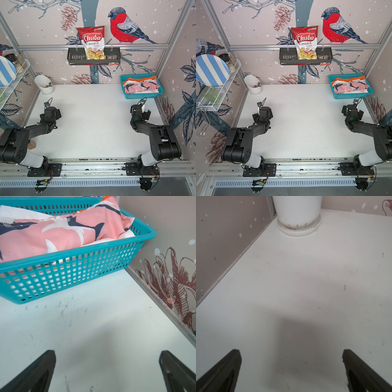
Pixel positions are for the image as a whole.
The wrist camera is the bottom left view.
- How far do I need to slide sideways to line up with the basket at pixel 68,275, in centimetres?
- 7.8 centimetres left
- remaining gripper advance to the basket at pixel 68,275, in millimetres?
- Approx. 153 millimetres
